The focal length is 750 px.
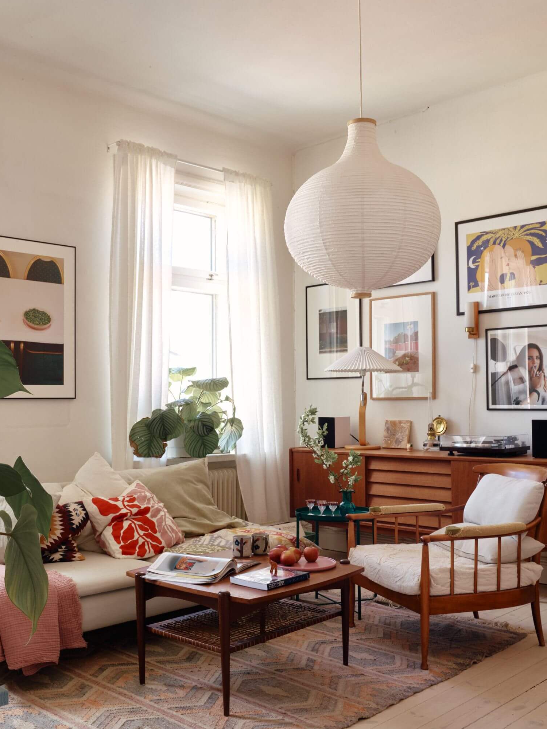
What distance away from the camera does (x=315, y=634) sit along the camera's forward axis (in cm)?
382

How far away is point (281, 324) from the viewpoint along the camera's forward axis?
627 centimetres

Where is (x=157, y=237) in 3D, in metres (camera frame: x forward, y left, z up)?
(5.20, 0.81, 0.88)

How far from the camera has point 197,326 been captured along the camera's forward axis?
5.79m

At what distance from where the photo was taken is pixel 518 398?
5027 mm

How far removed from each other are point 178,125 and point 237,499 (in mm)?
2837

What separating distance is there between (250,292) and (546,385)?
2.27 m

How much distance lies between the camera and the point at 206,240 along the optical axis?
19.3ft

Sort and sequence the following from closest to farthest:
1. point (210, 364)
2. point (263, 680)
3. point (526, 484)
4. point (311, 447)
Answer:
point (263, 680)
point (526, 484)
point (311, 447)
point (210, 364)

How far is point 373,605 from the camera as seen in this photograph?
435 centimetres

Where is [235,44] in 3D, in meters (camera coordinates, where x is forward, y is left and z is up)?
(4.55, 0.23, 1.91)

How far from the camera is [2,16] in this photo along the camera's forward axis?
4.17m

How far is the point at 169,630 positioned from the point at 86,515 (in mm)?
1066

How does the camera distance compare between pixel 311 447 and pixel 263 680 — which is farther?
pixel 311 447

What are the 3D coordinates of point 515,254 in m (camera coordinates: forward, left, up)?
(5.12, -1.62, 0.73)

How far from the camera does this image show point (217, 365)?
590 centimetres

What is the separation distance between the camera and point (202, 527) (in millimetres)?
4489

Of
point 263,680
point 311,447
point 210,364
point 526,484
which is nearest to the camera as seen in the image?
point 263,680

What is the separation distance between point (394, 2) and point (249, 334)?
257cm

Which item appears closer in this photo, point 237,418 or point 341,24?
point 341,24

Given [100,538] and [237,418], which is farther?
[237,418]

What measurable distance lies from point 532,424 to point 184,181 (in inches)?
118

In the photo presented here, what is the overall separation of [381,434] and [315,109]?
2.47 meters
